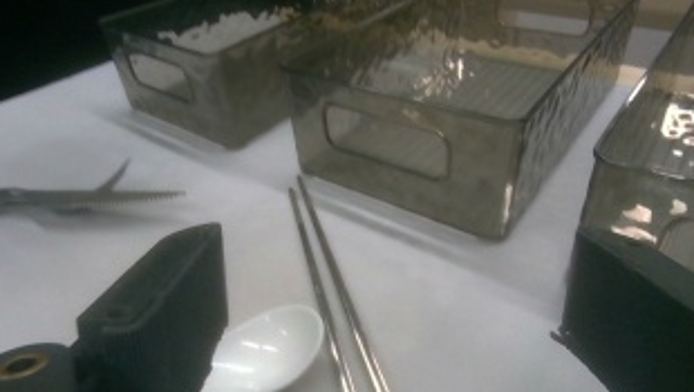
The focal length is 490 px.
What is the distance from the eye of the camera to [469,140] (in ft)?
0.790

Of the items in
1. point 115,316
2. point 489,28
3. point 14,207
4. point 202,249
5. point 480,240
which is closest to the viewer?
point 115,316

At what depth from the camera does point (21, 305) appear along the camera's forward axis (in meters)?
0.260

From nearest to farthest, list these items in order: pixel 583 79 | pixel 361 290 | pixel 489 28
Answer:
pixel 361 290 → pixel 583 79 → pixel 489 28

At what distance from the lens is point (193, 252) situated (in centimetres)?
8.4

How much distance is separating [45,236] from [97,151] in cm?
10.4

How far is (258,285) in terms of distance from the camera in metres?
0.259

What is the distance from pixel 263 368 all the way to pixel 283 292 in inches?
2.23

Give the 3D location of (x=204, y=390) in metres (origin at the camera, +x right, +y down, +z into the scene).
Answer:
(-0.059, 0.081, 0.197)

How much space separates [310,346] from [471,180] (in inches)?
4.72

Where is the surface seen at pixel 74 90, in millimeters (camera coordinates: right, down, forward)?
(-273, -105, 494)

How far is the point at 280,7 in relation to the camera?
0.558m

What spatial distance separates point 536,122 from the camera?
23.9 cm

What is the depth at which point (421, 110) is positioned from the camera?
0.818 feet

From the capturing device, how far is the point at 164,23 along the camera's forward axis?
455 mm

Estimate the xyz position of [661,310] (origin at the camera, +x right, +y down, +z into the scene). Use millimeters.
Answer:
(47, 17, 70)

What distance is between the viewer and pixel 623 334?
0.257 feet

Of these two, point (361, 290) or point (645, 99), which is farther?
point (645, 99)

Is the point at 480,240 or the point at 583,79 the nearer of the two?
the point at 480,240

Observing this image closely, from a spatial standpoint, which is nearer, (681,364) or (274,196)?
(681,364)

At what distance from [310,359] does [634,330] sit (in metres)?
0.140

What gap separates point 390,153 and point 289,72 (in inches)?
3.04

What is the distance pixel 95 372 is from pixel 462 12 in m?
0.476
